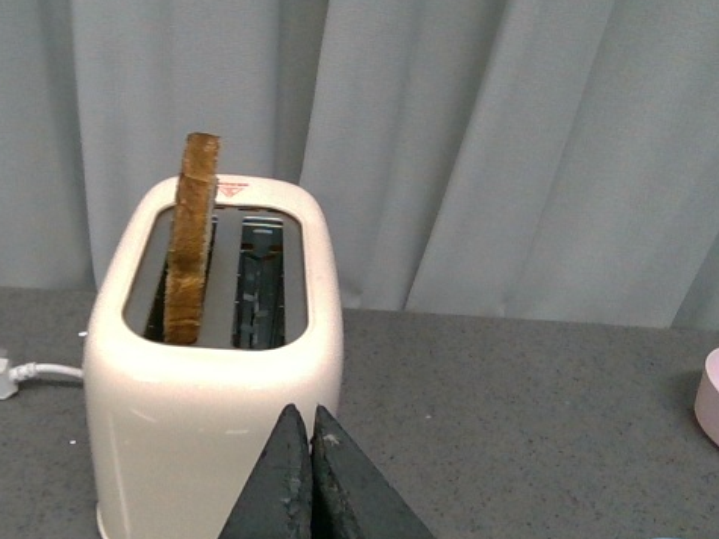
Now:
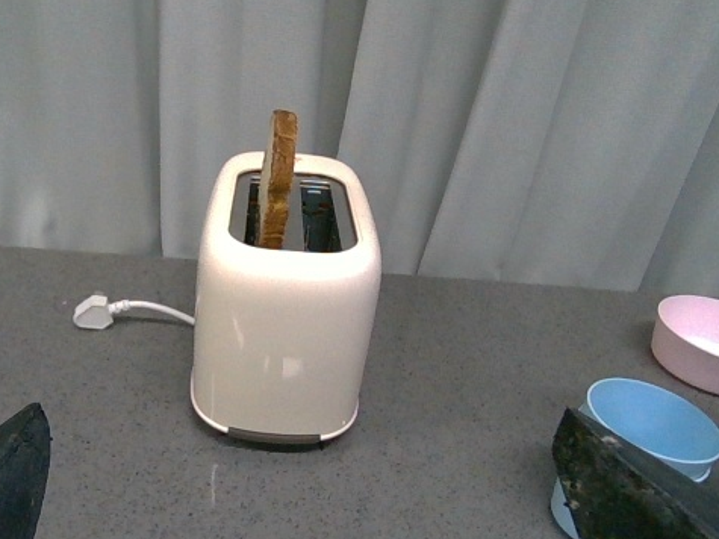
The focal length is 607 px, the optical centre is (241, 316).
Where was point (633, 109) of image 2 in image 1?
[677, 111]
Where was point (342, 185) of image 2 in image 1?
[298, 224]
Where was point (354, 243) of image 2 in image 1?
[304, 328]
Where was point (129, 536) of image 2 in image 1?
out of view
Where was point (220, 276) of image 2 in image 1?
[111, 383]
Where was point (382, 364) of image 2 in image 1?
[356, 443]
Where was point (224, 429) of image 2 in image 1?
out of view
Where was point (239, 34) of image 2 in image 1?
[171, 17]
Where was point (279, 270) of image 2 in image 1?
[188, 379]
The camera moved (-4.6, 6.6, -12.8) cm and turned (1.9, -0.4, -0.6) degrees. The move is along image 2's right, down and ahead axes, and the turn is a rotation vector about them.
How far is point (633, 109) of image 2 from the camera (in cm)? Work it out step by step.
In image 1: (677, 111)
Lens distortion: small
With the camera's turn undone = (677, 111) rotated by (-1.9, 0.4, 0.6) degrees = (681, 137)
Shift in x = 681 - 633 = 48 px
Pixels from centre = 681 - 241 = 440 px
Depth = (focal length * move right - pixels from centre * move ahead) / shift = (607 * (-4.6) - 440 * (-12.8)) / 48 = (-2792.2 - (-5632)) / 48 = 2839.8 / 48 = 59.2 cm
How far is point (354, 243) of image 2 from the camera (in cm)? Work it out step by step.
In image 1: (304, 328)
Lens distortion: small
With the camera's turn undone = (304, 328) rotated by (-1.9, 0.4, 0.6) degrees = (308, 349)
Shift in y = 349 - 243 = 106 px
Pixels from centre = 349 - 316 = 33 px
Depth = (focal length * move down - pixels from centre * move ahead) / shift = (607 * 6.6 - 33 * (-12.8)) / 106 = (4006.2 - (-422.4)) / 106 = 4428.6 / 106 = 41.8 cm
